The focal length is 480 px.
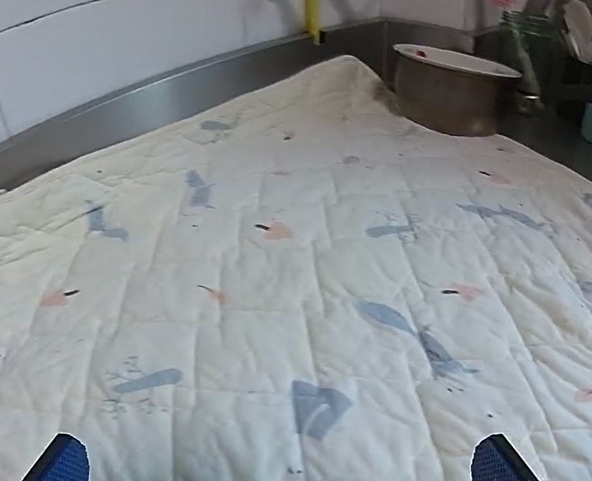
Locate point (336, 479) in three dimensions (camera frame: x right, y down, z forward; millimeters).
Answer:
(23, 131, 240)

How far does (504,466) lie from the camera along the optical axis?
0.089 m

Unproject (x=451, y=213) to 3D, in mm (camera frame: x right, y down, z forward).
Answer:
(153, -29, 455)

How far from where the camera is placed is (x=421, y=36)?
0.745 metres

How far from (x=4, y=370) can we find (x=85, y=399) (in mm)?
82

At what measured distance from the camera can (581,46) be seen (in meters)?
0.658

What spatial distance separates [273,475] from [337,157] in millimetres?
398

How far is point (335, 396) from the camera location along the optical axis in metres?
0.289

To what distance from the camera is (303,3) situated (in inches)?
25.41

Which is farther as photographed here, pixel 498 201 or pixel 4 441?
pixel 498 201

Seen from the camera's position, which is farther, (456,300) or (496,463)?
(456,300)

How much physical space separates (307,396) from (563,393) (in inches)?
6.94

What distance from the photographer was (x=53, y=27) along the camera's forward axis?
1.302 ft

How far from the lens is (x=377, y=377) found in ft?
0.985

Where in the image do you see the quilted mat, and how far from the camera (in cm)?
[245, 285], 37.9 cm

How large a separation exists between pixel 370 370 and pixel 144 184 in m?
0.331

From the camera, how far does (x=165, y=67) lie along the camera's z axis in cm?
52.1

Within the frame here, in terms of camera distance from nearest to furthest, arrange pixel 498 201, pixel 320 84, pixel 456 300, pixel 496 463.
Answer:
1. pixel 496 463
2. pixel 456 300
3. pixel 498 201
4. pixel 320 84
